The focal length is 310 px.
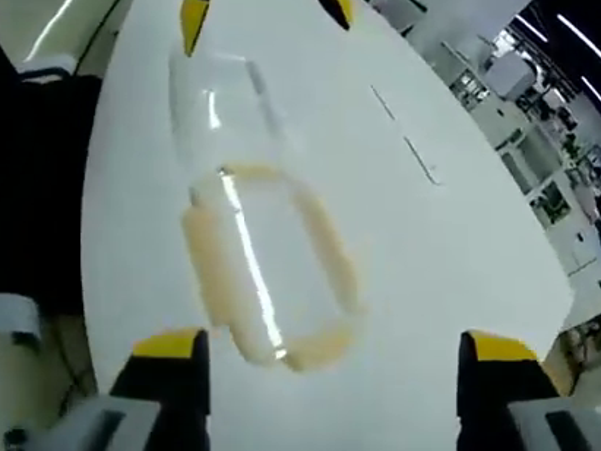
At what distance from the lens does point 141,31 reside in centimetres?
40.4

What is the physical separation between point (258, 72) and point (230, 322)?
419mm

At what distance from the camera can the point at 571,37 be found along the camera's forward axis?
2745 mm

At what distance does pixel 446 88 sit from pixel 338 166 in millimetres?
966

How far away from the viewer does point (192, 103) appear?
1.240 feet

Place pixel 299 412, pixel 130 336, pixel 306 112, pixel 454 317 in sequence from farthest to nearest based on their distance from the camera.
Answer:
pixel 306 112 → pixel 454 317 → pixel 299 412 → pixel 130 336

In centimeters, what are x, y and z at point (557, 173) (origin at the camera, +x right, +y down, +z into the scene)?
(181.3, -33.5, 160.4)

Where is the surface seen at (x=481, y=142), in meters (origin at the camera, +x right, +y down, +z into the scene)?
(0.631, -0.283, 0.918)

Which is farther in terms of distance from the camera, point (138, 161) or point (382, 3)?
point (382, 3)

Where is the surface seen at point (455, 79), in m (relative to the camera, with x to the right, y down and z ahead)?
(1.713, -1.618, 2.856)

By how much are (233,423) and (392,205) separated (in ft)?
1.229

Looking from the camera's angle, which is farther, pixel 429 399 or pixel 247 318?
pixel 429 399

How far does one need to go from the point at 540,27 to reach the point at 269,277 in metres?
5.917

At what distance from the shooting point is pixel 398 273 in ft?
1.286

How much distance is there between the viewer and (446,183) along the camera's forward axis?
59.6 cm

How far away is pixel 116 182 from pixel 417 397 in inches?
15.81

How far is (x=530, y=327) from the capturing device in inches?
19.13

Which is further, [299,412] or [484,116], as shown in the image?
[484,116]

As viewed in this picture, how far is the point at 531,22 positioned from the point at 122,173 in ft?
19.564

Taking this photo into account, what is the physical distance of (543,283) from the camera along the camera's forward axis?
61.8 cm

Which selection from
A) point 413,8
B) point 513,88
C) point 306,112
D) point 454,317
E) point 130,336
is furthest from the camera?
point 513,88

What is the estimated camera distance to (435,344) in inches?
13.91

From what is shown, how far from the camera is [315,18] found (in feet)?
2.628
